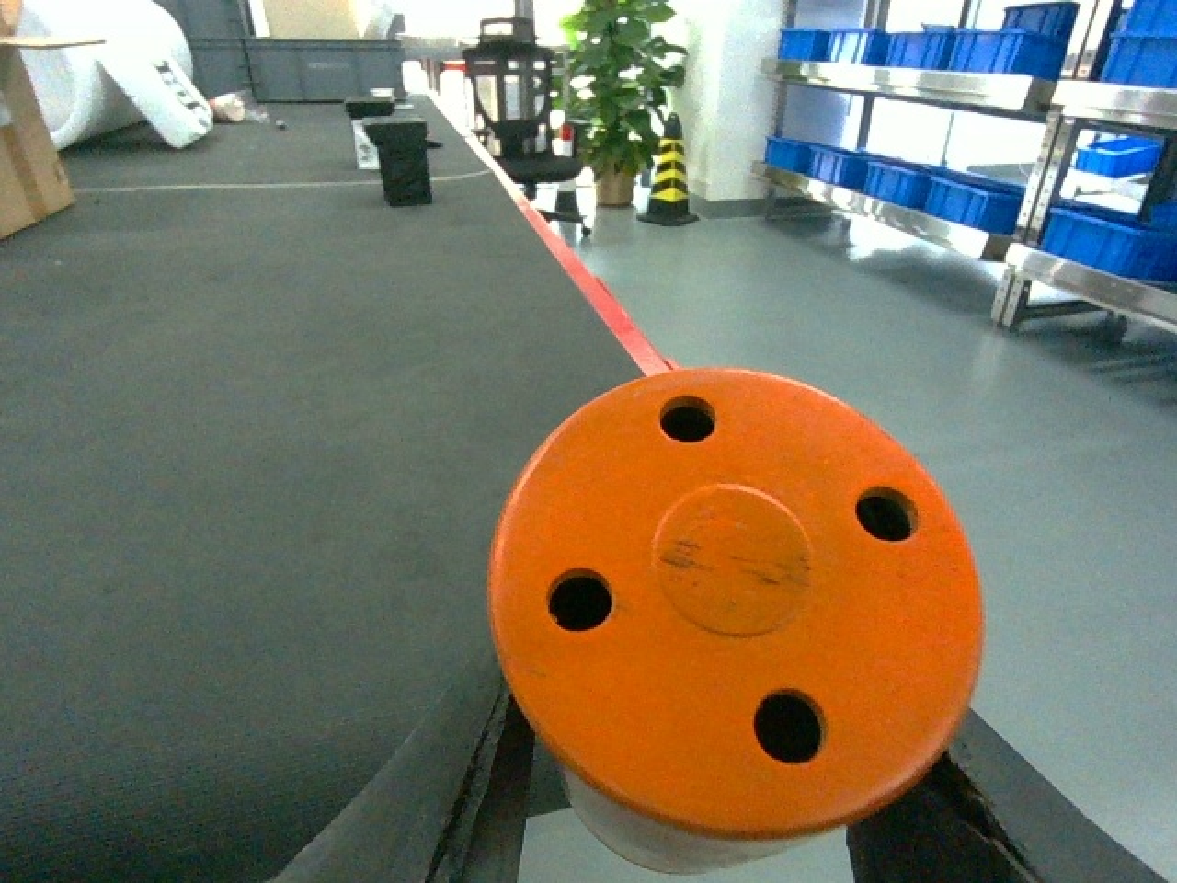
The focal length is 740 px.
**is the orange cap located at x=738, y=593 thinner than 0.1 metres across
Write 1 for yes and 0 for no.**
1

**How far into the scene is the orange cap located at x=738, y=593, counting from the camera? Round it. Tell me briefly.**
Close to 0.07 metres.

